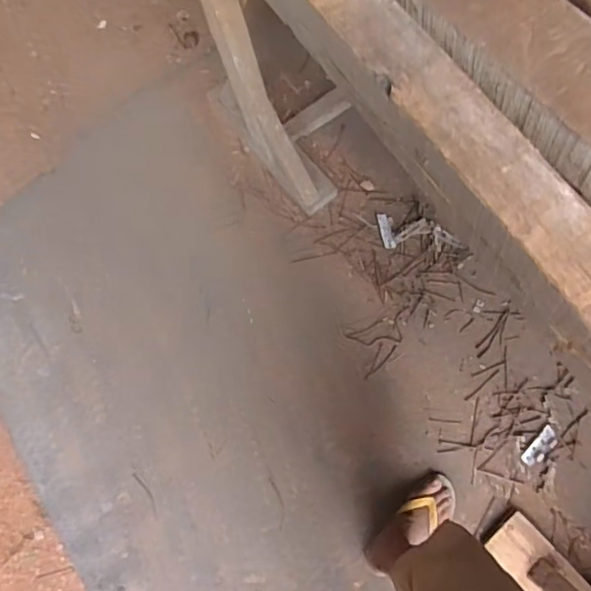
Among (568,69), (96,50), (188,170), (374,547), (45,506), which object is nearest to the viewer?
(568,69)

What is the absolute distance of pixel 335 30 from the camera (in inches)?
22.57

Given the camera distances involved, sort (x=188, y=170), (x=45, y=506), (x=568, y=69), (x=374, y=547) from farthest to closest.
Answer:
1. (x=188, y=170)
2. (x=45, y=506)
3. (x=374, y=547)
4. (x=568, y=69)

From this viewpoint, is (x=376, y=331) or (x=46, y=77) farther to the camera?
(x=46, y=77)

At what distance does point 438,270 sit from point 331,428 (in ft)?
1.514

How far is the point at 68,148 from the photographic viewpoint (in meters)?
1.662

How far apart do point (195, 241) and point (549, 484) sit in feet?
3.380

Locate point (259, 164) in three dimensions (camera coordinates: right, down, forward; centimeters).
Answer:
(-9.4, -35.4, 151.5)

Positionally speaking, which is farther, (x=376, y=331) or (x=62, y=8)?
(x=62, y=8)

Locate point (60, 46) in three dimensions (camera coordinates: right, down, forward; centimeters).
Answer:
(-71.0, -75.7, 173.9)

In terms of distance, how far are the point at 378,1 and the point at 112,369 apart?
1162 millimetres

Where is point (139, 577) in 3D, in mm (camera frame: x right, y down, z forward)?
(-346, 630, 1286)

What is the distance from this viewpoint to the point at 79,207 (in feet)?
5.199

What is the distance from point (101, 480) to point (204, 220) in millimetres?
692

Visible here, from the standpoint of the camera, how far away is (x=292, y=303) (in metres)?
1.396

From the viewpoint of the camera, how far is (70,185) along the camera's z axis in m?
1.615

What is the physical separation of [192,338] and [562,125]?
1089 millimetres

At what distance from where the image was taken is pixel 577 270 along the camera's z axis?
44.9 centimetres

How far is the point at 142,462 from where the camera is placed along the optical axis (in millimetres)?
1378

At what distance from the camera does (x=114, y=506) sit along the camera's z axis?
1.352 m

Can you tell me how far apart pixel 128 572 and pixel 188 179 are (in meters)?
0.976

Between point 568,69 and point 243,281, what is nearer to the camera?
point 568,69

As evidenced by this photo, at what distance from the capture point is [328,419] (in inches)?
51.53
